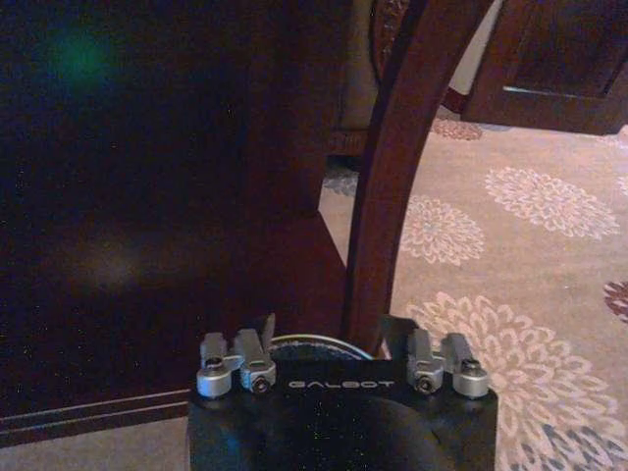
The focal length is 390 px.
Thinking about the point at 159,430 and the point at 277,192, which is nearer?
the point at 159,430

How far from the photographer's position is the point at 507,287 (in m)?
0.928

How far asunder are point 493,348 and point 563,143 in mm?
1429

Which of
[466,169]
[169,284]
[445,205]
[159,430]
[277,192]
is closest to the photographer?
[159,430]

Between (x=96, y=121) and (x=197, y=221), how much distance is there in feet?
0.887

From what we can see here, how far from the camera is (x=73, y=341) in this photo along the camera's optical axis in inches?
23.39

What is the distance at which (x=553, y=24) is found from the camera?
1.611 meters

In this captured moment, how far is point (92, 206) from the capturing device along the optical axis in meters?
0.695

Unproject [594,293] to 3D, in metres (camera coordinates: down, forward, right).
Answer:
(0.140, 0.951, 0.712)

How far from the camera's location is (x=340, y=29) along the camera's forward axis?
0.676m

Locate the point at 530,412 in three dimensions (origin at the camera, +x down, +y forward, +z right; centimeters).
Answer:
(31.1, 67.6, 39.3)

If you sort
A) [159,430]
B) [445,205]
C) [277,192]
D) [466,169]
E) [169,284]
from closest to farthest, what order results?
1. [159,430]
2. [169,284]
3. [277,192]
4. [445,205]
5. [466,169]

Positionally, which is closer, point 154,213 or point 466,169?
point 154,213

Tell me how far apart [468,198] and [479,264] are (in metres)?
0.332

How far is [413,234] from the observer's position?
104.6 centimetres

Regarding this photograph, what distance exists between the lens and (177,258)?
2.462 ft

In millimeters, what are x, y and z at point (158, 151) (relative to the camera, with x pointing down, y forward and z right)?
(-158, 699, -276)

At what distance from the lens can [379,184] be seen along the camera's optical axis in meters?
0.486

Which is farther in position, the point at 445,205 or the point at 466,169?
the point at 466,169

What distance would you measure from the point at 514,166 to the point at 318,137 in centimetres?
103.6

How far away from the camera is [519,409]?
0.678m

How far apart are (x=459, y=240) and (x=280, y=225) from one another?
510mm

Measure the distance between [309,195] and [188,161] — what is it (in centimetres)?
28.3
